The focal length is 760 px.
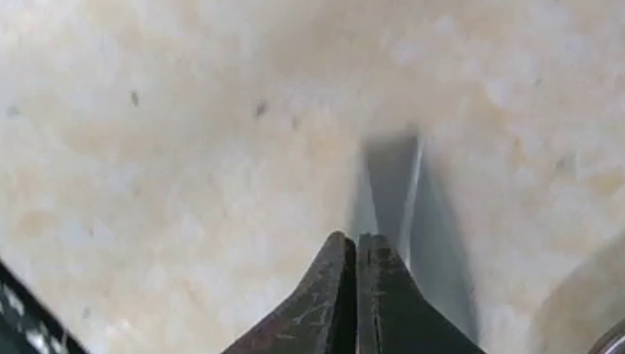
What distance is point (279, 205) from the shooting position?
43.1 centimetres

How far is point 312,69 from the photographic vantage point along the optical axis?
0.426 meters

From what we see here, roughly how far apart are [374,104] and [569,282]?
0.147m

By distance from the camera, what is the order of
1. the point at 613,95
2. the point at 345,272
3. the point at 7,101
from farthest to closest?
the point at 7,101 > the point at 613,95 > the point at 345,272

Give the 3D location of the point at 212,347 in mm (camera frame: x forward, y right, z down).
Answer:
(439, -55, 95)

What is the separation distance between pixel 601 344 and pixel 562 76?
0.479 feet

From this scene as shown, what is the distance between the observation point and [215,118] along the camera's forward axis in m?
0.433

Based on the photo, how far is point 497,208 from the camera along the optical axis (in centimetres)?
41.9

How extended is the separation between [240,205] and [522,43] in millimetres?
181

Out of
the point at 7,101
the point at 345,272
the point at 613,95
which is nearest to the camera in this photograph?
the point at 345,272

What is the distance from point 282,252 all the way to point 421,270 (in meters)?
0.078

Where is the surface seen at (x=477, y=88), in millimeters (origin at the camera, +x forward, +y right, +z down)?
(417, 93, -49)

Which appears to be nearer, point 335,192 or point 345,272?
point 345,272

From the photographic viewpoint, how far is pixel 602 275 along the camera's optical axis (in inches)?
16.31

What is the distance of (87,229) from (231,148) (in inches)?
3.69

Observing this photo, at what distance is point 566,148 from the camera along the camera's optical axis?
0.413 metres

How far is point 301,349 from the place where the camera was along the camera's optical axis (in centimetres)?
8.8

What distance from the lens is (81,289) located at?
1.463ft

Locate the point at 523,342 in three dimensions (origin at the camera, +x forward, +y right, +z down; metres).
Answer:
(0.421, 0.119, 0.092)

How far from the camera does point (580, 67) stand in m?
0.410

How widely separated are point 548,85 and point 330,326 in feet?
1.141

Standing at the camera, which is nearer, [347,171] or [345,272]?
[345,272]

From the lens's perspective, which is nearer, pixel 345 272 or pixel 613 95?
pixel 345 272
